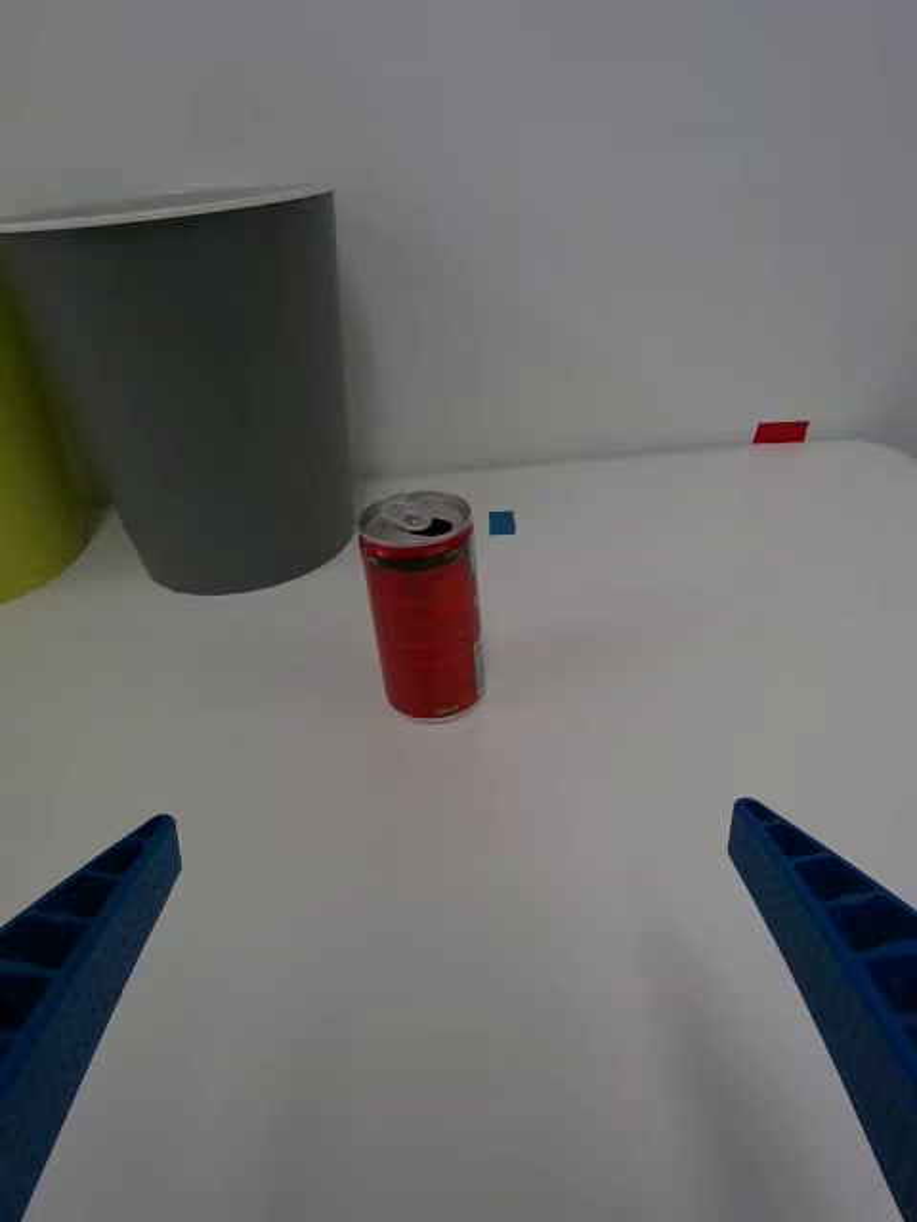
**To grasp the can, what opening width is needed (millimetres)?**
50 mm

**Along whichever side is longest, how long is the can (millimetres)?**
108 mm

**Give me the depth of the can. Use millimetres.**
332 mm

